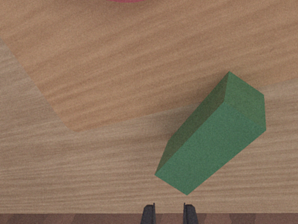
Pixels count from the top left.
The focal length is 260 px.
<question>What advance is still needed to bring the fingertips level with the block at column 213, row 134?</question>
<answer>2.4 inches from the fingertips.</answer>
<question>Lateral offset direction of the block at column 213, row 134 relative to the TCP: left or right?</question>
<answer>From what I can see, right.</answer>
